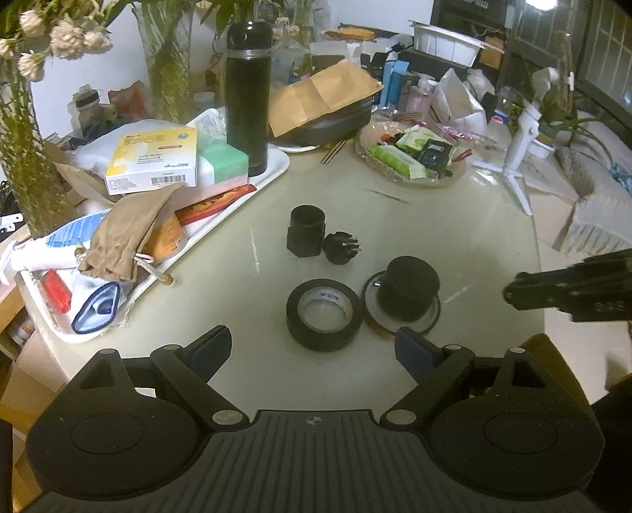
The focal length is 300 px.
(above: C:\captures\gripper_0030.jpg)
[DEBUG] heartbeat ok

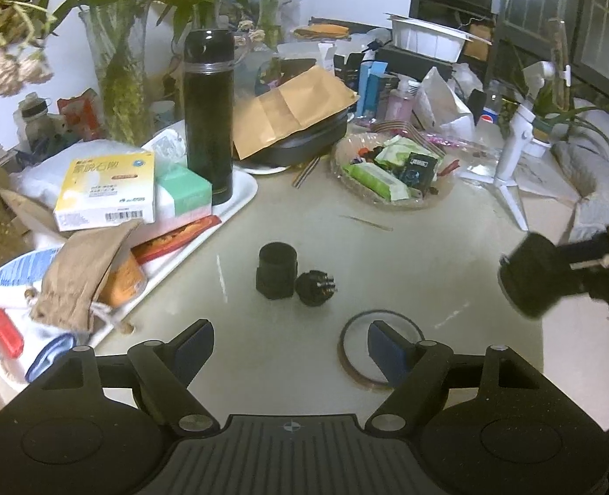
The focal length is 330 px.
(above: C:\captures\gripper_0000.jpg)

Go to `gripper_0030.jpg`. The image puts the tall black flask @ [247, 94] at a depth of 345 millimetres.
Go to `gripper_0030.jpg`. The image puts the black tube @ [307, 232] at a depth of 314 millimetres.
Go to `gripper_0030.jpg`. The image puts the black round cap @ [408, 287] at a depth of 267 millimetres.
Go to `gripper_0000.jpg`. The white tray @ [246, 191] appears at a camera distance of 462 millimetres.
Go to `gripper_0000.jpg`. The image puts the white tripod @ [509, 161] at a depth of 521 millimetres.
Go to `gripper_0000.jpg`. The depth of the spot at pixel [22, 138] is 521 millimetres.
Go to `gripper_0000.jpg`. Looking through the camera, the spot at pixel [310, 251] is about 400 millimetres away.
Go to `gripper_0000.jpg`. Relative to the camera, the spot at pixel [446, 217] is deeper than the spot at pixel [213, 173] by 71 millimetres.
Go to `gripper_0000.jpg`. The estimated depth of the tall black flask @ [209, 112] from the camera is 363 millimetres.
